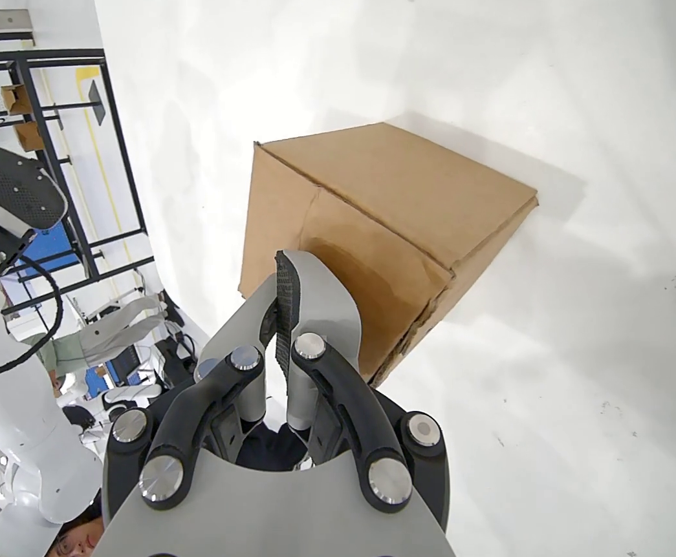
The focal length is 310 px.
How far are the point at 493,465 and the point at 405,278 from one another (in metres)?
0.177

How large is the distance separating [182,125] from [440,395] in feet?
1.089

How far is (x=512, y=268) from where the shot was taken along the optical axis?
0.150m

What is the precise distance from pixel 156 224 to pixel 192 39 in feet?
0.984

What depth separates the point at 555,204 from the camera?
13.0cm

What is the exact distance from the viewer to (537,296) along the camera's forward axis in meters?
0.148

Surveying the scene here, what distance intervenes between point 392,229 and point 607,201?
9.0 cm

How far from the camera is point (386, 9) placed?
13.6 centimetres

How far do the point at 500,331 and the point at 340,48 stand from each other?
0.167 meters

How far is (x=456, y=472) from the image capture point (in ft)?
0.738

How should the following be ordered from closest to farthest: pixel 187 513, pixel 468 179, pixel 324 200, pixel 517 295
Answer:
pixel 187 513 → pixel 324 200 → pixel 468 179 → pixel 517 295

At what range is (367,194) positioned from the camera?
97mm

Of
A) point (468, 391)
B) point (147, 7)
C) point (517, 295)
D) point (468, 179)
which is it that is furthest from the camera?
point (147, 7)

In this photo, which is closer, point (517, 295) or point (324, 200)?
point (324, 200)

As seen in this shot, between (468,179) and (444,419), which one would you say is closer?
(468,179)

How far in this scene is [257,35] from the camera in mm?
186

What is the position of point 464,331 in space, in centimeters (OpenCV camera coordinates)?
(6.6, 3.0, 18.0)

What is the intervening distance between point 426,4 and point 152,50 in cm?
28.3

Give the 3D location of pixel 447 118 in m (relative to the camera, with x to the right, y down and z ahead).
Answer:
(0.047, -0.070, 0.142)

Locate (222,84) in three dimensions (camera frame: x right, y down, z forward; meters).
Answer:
(-0.093, -0.152, 0.226)

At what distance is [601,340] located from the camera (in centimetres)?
13.8

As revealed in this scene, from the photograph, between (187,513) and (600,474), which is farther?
(600,474)

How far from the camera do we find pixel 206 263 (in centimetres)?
38.2
